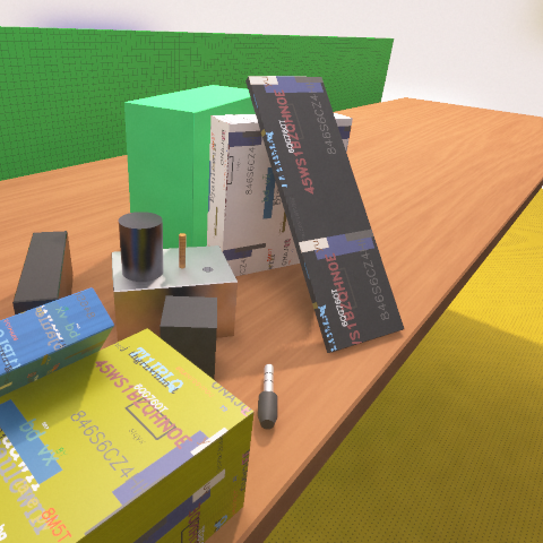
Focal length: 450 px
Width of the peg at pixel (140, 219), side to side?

About 30 mm.

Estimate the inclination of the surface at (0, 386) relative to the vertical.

About 34°.

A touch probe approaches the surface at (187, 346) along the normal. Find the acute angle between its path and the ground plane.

About 0°.

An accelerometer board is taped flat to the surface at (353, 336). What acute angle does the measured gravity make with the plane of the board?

About 42°.

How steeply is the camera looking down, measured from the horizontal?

About 29°.

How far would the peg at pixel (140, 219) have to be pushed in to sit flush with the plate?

About 41 mm.

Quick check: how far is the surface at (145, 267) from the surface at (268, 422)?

About 133 mm.

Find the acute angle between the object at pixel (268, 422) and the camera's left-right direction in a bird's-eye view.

About 89°.

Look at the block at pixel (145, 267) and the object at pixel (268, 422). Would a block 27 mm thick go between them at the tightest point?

Yes.

